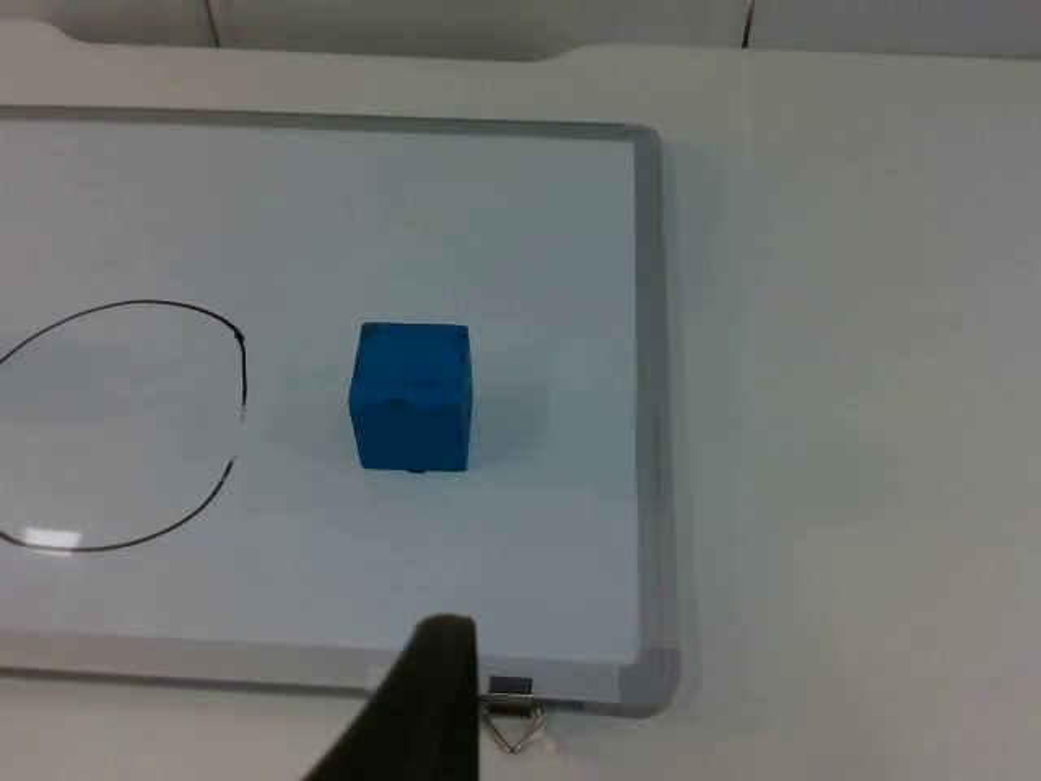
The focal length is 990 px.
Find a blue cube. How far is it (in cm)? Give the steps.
Position in the image: (413, 397)
Edges: (410, 324), (410, 472)
Size in the image = 472 - 324 = 148 px
Physical size: about 6.8 cm
Depth = focal length * physical size / size in the image = 990 * 6.8 / 148 = 45.5 cm
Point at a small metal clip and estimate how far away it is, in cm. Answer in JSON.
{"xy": [513, 719], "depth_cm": 39.1}
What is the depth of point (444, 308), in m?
0.535
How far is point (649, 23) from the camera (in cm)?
72.1
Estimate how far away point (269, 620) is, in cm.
41.6
